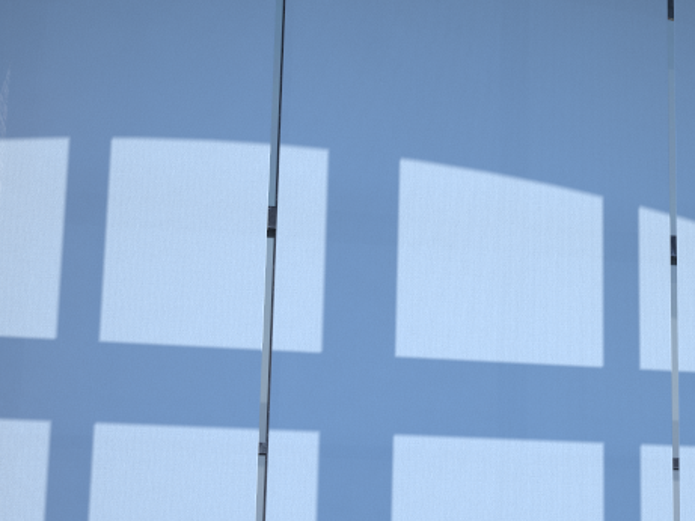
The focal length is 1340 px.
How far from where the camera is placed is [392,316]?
4271 mm

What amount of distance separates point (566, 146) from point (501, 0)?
1.79ft

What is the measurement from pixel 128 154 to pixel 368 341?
95cm

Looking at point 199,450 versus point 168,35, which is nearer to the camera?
point 199,450

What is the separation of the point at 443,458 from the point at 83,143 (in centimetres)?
149

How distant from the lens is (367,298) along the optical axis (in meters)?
4.27

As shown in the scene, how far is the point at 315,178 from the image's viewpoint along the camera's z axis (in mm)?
4358

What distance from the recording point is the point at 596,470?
4220 mm

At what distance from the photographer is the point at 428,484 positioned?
13.6ft

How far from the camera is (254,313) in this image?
4221 millimetres

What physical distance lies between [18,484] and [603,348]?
6.14ft

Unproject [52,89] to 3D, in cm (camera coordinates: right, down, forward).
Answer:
(-91, -52, 433)

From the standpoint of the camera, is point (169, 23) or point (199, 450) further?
point (169, 23)

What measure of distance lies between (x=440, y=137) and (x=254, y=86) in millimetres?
623

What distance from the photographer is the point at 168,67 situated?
4.39 meters

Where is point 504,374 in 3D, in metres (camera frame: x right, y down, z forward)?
(0.50, 0.36, 4.26)

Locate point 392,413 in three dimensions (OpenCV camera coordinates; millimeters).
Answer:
(141, 482, 4193)

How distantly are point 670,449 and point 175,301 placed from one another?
165 centimetres

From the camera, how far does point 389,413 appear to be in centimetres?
419

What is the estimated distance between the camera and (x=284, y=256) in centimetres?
428
